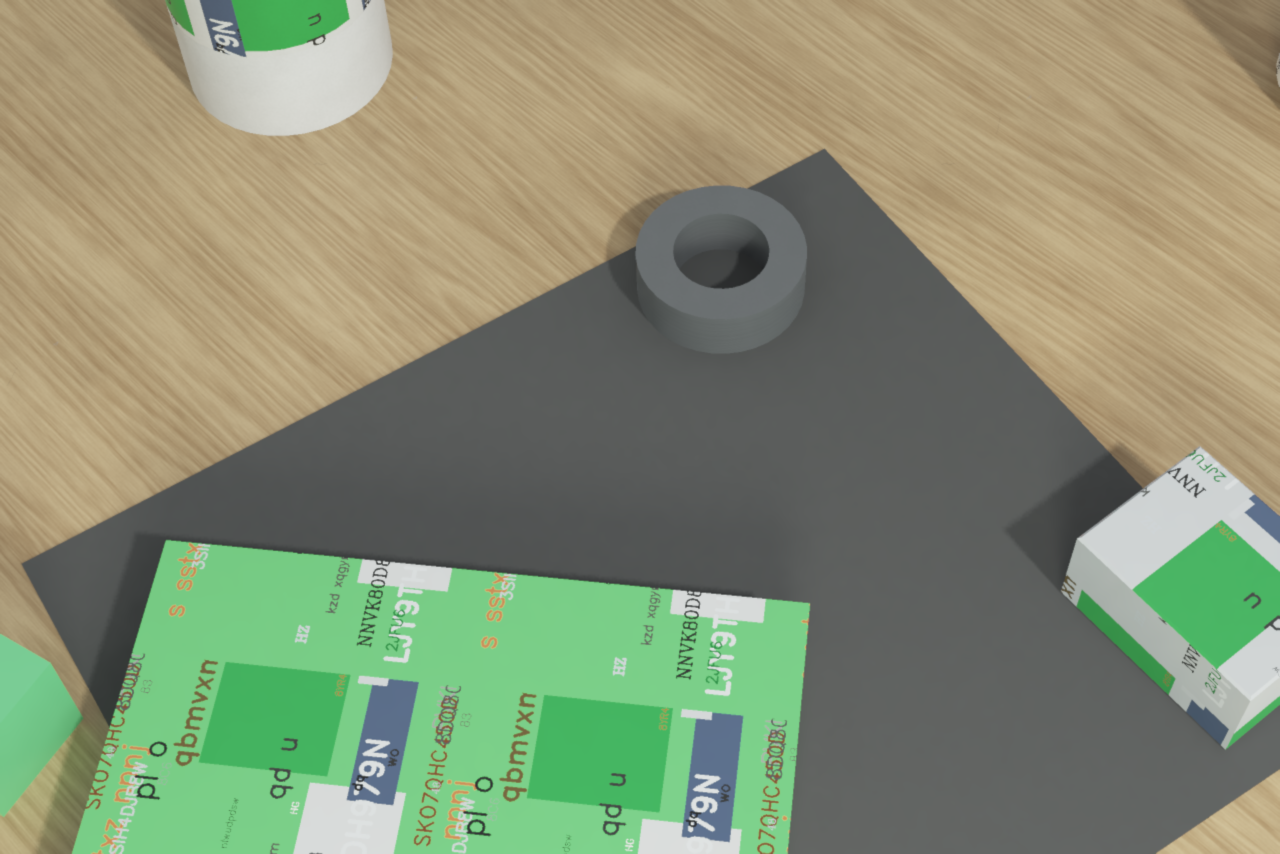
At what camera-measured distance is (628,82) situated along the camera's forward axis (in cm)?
73.1

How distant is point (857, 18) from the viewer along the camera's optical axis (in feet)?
2.45

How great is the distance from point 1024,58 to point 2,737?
16.85 inches

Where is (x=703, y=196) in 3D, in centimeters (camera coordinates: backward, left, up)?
(-67.3, -2.2, 7.8)

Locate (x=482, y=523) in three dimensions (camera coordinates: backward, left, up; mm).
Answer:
(-626, 50, -30)

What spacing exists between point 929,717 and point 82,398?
29.5 cm

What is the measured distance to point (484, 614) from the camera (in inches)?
22.57

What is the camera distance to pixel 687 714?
55.4 cm

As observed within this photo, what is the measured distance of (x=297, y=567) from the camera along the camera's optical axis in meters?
0.58

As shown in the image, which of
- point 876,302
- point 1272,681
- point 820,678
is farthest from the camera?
point 876,302

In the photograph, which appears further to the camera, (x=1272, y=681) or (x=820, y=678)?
(x=820, y=678)

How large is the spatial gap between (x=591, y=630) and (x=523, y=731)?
3.6 cm

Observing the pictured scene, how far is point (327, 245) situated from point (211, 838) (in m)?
0.23

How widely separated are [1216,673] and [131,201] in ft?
1.32

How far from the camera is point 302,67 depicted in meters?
0.69

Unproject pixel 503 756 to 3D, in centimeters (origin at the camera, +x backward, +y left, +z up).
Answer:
(-54.8, 3.8, -9.1)

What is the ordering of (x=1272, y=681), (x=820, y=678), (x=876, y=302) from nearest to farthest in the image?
(x=1272, y=681)
(x=820, y=678)
(x=876, y=302)

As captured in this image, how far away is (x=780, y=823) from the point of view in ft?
1.76

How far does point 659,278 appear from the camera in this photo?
2.146 feet

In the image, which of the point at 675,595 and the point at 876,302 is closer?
the point at 675,595

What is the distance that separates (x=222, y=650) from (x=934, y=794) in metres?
0.21

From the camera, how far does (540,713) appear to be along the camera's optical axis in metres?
0.56
